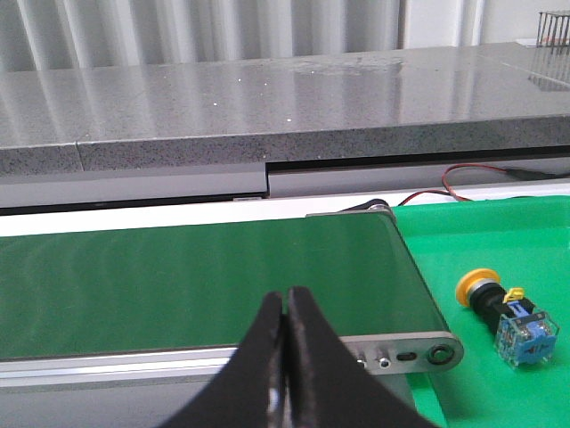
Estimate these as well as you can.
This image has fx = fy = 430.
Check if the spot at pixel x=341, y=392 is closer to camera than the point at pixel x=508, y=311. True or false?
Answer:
true
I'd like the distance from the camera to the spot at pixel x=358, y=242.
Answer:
It's 32.4 centimetres away.
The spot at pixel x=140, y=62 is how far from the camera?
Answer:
Somewhere near 99.4 centimetres.
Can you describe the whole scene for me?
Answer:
A dark green panel with a silvery metal edge sits in the foreground, beside a brighter green surface holding a small object with orange, black, yellow and blue parts. Behind them is a grey, stone-like slab, with a red and black cable lying in front of it on the right. A dark, blurry shape, probably part of the gripper, rises from the bottom of the picture.
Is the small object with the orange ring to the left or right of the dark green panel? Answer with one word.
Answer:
Right
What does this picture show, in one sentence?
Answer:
It shows a dark green panel with a metal edge next to a bright green surface with a small multicoloured object on it, in front of a grey slab.
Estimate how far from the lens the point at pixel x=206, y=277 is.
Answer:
Estimated at 29.7 centimetres.
